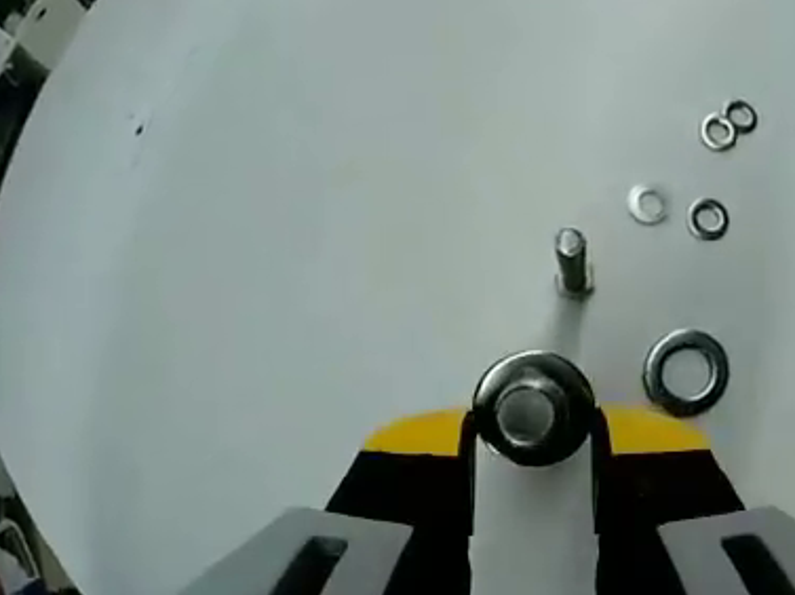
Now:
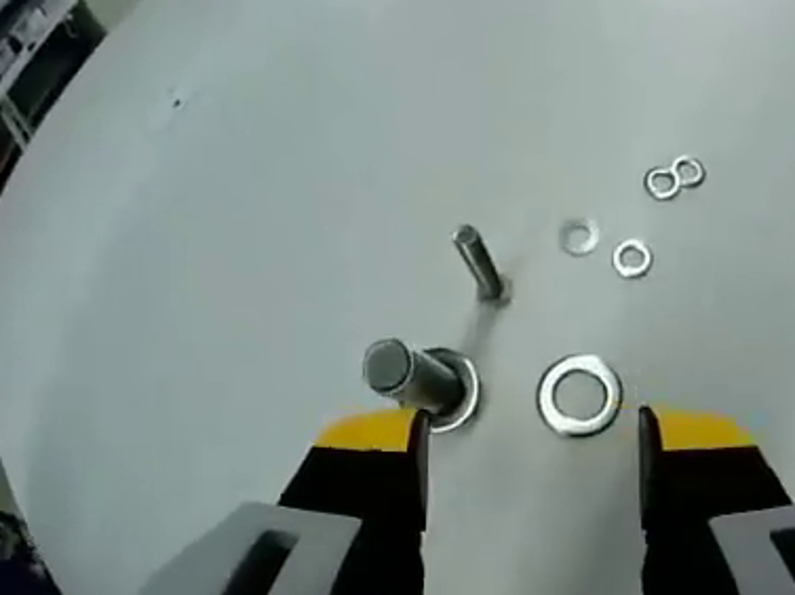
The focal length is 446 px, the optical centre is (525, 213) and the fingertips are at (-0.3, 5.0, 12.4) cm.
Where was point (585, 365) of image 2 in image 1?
[687, 340]
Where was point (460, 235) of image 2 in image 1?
[562, 242]
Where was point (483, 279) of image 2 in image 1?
[571, 275]
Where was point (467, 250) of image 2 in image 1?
[567, 256]
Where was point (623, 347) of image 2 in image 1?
[720, 315]
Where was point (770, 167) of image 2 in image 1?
out of view
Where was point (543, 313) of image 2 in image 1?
[629, 292]
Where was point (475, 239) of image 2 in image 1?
[580, 243]
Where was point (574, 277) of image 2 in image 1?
[652, 248]
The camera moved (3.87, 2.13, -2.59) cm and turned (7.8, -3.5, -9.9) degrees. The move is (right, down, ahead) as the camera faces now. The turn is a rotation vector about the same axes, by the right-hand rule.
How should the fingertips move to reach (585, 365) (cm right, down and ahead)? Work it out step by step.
In image 1: (687, 340)
Lens distortion: noticeable, but triangulation still works here
Corrected for the turn = (687, 340) rotated by (-7.8, 3.5, 9.9) degrees = (697, 444)
Parallax in x = 697 - 585 = 112 px
Pixels from centre = 697 - 525 = 172 px
Depth = (focal length * move right - pixels from centre * move ahead) / parallax = (446 * 3.87 - 172 * (-2.59)) / 112 = (1726.02 - (-445.48)) / 112 = 2171.5 / 112 = 19.4 cm
Right of the camera ~ 2.8 cm
Down from the camera ~ 6.9 cm
Offset = (right, down, depth) - fingertips = (2.8, 6.9, 19.4) - (-0.3, 5.0, 12.4) = (3.1, 1.9, 7.0) cm
Between the fingers? no
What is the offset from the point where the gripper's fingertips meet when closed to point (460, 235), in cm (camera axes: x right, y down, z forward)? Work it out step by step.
In image 1: (562, 242)
Lens distortion: small
Corrected for the turn = (562, 242) rotated by (-7.8, 3.5, 9.9) degrees = (579, 313)
Parallax in x = 579 - 460 = 119 px
Pixels from centre = 579 - 525 = 54 px
Depth = (focal length * move right - pixels from centre * move ahead) / parallax = (446 * 3.87 - 54 * (-2.59)) / 119 = (1726.02 - (-139.86)) / 119 = 1865.88 / 119 = 15.7 cm
Right of the camera = (x - centre x) * depth / focal length = (460 - 525) * 15.7 / 446 = -2.3 cm
Down from the camera = (y - centre y) * depth / focal length = (235 - 213) * 15.7 / 446 = 0.8 cm
Offset = (right, down, depth) - fingertips = (-2.3, 0.8, 15.7) - (-0.3, 5.0, 12.4) = (-2.0, -4.2, 3.3) cm
Between the fingers? no
